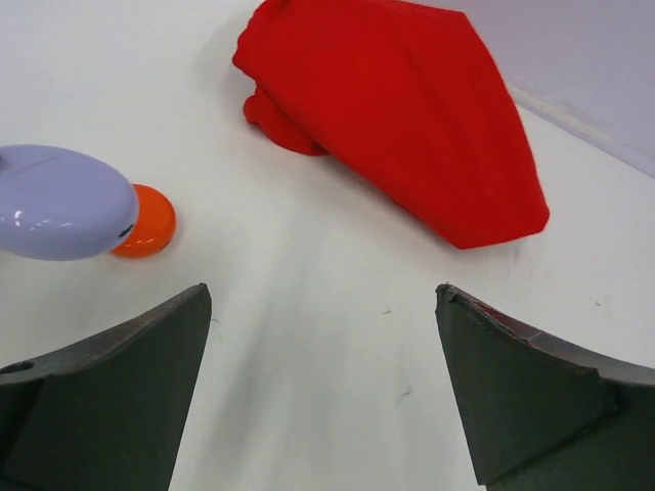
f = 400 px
Q1. Need depth of pixel (x=445, y=310) from the camera. Use centimetres. Roughly is fine.
A1. It's roughly 14 centimetres from the lens.

Q2. Checking: how far is pixel (x=48, y=173) from my camera right now, in centimetres? Roughly is fine.
A2. Roughly 12 centimetres.

Q3. Pixel (x=379, y=343) or pixel (x=433, y=261): which one is farther away from the camera?
A3. My answer is pixel (x=433, y=261).

Q4. Pixel (x=496, y=361) closer than 5 centimetres to the lens?
A4. no

Q5. Compute the depth of pixel (x=328, y=217) in camera coordinates. Use centimetres. Roughly is fine.
A5. 31 centimetres or so.

Q6. Could you check if pixel (x=254, y=380) is closer to the camera than 10 centimetres?
A6. no

